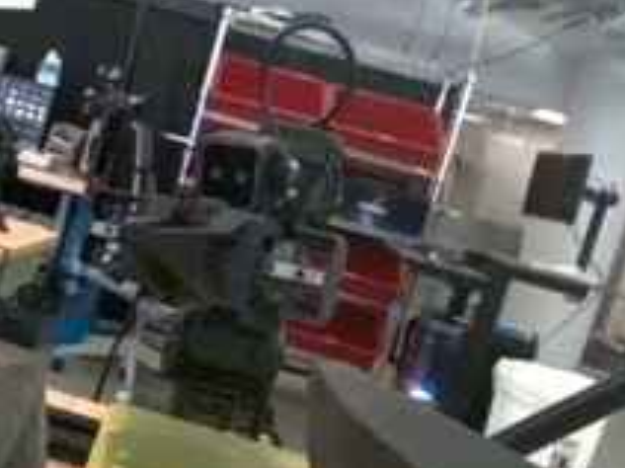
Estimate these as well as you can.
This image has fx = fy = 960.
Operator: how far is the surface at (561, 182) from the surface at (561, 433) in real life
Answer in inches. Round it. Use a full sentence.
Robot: Between the surface at (561, 433) and the surface at (561, 182), the distance is 164 in.
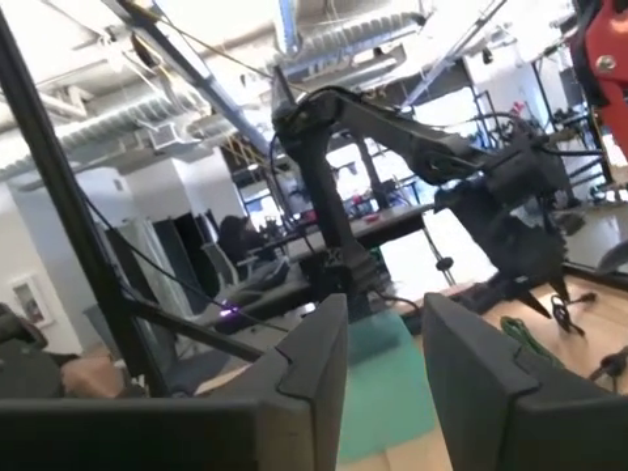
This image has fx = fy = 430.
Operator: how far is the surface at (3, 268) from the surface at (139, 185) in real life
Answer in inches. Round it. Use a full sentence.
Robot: Between the surface at (139, 185) and the surface at (3, 268), the distance is 70 in.
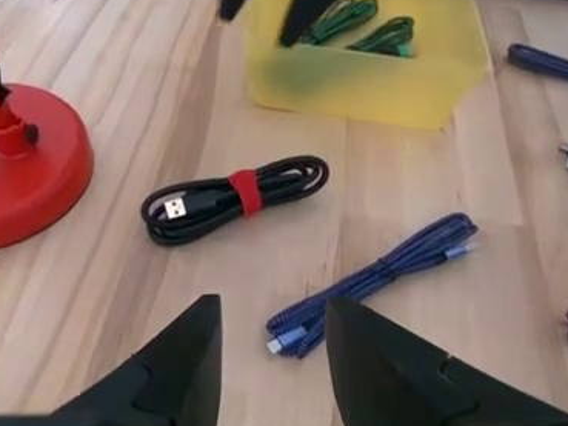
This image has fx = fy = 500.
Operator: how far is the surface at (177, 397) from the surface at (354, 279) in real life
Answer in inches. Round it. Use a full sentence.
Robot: Between the surface at (354, 279) and the surface at (177, 397), the distance is 10 in.
